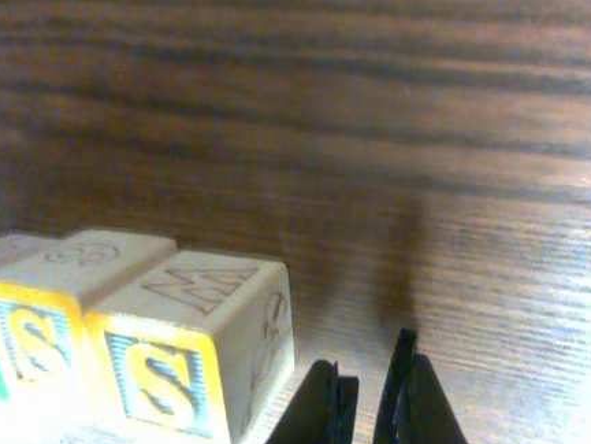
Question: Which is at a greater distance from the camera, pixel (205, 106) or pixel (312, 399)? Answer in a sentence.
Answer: Of the pair pixel (205, 106) and pixel (312, 399), the one farther out is pixel (205, 106).

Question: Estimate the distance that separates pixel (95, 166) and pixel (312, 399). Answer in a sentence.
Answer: A string stretched from pixel (95, 166) to pixel (312, 399) would measure 8.3 centimetres.

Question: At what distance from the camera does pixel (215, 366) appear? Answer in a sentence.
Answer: In this image, the depth of pixel (215, 366) is roughly 8.0 centimetres.

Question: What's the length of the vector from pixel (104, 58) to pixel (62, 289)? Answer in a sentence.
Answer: A straight line from pixel (104, 58) to pixel (62, 289) would be 5.3 centimetres long.

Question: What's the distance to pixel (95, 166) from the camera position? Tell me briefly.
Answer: The distance from the camera to pixel (95, 166) is 11.8 centimetres.

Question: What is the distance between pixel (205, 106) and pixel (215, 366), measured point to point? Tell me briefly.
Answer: Straight-line distance, pixel (205, 106) to pixel (215, 366): 5.4 centimetres.

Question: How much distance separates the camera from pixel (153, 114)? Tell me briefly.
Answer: The scene depth at pixel (153, 114) is 10.5 centimetres.

